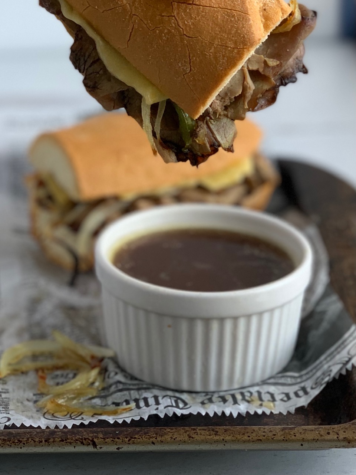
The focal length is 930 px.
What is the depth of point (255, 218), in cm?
43.2
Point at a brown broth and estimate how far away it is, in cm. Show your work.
Pixel: (203, 259)
Edge pixels: (114, 257), (293, 265)
Apparent size = √((293 - 114)² + (265 - 257)²) = 179 px
Real size ≈ 7.9 cm
Depth = focal length × real size / apparent size = 930 × 7.9 / 179 = 41.0 cm
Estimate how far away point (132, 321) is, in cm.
38.6
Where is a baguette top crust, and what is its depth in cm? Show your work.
Pixel: (124, 158)
Edge pixels: (30, 160), (257, 150)
Apparent size = √((257 - 30)² + (160 - 150)²) = 227 px
Real size ≈ 12.1 cm
Depth = focal length × real size / apparent size = 930 × 12.1 / 227 = 49.6 cm
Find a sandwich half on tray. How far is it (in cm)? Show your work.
Pixel: (128, 181)
Edge pixels: (31, 195), (269, 162)
Apparent size = √((269 - 31)² + (195 - 162)²) = 240 px
Real size ≈ 12.9 cm
Depth = focal length × real size / apparent size = 930 × 12.9 / 240 = 50.0 cm
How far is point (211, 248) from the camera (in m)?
0.418
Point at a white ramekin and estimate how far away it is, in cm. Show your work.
Pixel: (201, 318)
Edge pixels: (103, 305), (300, 308)
Apparent size = √((300 - 103)² + (308 - 305)²) = 197 px
Real size ≈ 8.1 cm
Depth = focal length × real size / apparent size = 930 × 8.1 / 197 = 38.2 cm
